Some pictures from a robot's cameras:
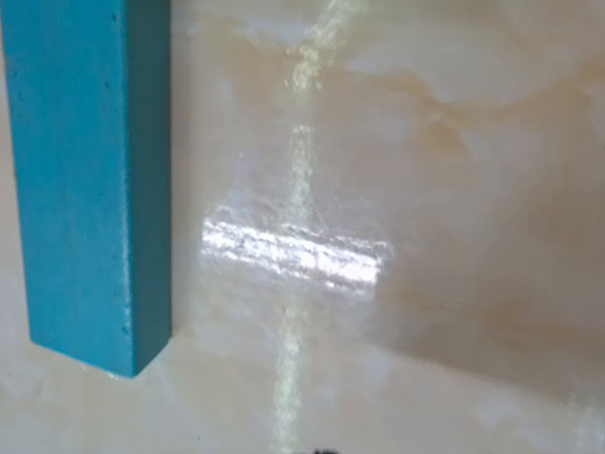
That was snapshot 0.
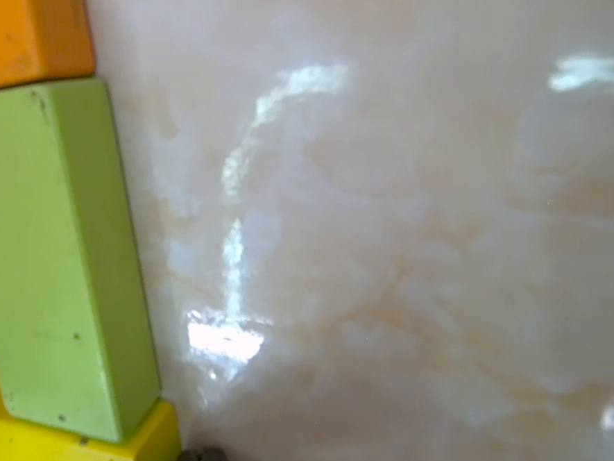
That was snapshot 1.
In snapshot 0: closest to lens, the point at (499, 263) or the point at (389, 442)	the point at (499, 263)
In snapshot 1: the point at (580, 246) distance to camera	7 cm
